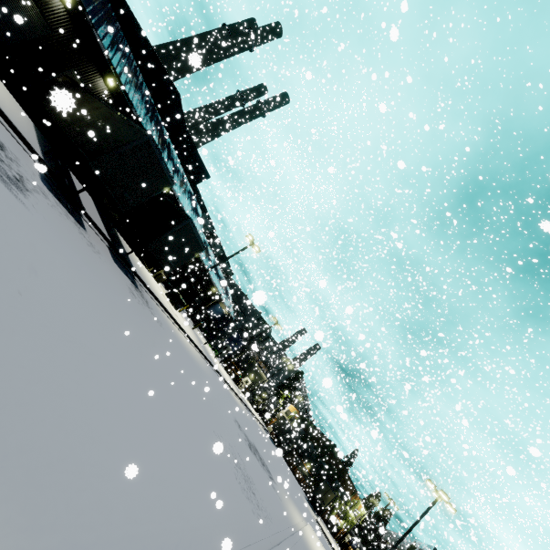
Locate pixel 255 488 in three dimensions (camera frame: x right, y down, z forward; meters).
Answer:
(-0.97, 10.74, 14.97)

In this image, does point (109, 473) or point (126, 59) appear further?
point (126, 59)

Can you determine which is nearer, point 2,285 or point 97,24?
point 2,285

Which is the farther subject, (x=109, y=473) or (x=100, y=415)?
(x=100, y=415)

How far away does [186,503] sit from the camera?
263 inches

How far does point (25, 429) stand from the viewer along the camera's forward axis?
12.1ft

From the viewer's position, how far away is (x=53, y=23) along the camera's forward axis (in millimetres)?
19368

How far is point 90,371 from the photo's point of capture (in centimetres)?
609

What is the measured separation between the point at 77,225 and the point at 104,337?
7201mm

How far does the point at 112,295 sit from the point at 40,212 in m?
3.61

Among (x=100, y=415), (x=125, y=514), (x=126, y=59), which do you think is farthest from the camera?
(x=126, y=59)

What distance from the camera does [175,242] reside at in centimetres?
1685

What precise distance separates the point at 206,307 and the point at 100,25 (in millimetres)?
43530

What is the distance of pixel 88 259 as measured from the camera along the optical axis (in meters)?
11.0

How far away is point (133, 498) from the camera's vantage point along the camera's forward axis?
495cm

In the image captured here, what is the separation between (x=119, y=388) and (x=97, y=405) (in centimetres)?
145

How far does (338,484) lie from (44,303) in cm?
7045

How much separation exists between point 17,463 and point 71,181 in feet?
55.2

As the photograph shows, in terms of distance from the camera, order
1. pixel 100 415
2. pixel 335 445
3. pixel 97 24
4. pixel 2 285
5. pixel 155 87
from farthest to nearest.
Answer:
pixel 335 445 → pixel 155 87 → pixel 97 24 → pixel 100 415 → pixel 2 285

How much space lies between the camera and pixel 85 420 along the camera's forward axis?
4973 mm

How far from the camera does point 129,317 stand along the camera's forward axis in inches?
453

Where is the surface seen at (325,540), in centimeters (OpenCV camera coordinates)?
(591, 3132, 3515)

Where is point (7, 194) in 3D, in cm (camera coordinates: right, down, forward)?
(-682, -205, 749)
